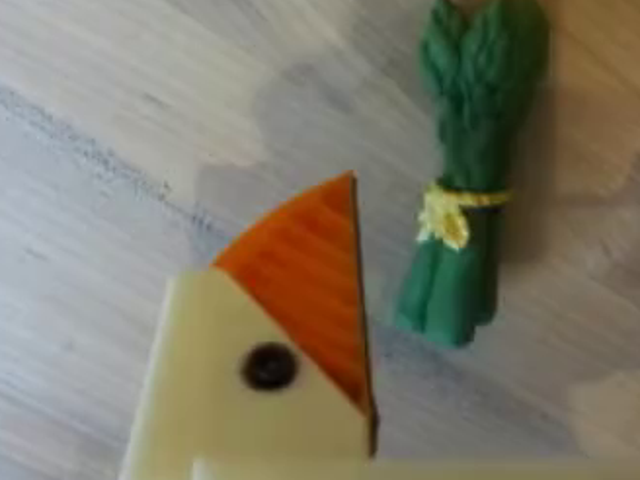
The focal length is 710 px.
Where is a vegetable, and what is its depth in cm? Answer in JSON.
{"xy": [469, 160], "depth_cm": 19.1}
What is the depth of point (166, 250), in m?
0.220
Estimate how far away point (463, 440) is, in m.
0.237
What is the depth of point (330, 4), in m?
0.206
